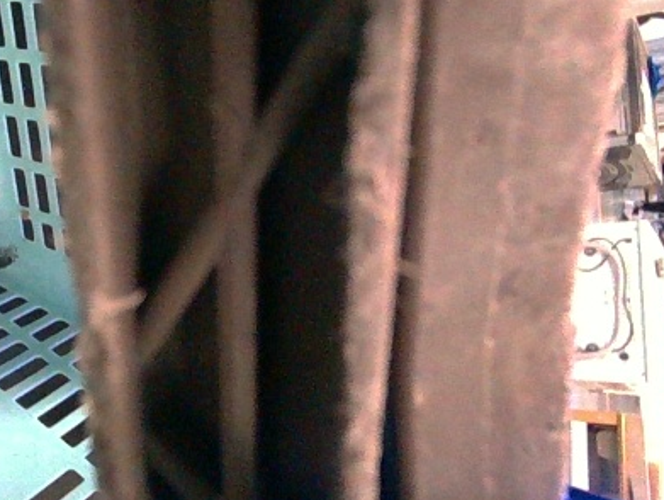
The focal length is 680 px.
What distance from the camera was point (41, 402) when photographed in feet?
0.865

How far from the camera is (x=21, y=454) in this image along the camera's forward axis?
0.242m

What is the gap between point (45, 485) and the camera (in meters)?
0.233

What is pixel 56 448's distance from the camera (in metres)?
0.246

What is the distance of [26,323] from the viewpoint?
30.1 cm

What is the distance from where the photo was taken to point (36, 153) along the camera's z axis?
29.6cm

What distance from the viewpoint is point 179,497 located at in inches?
2.46

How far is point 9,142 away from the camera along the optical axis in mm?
302
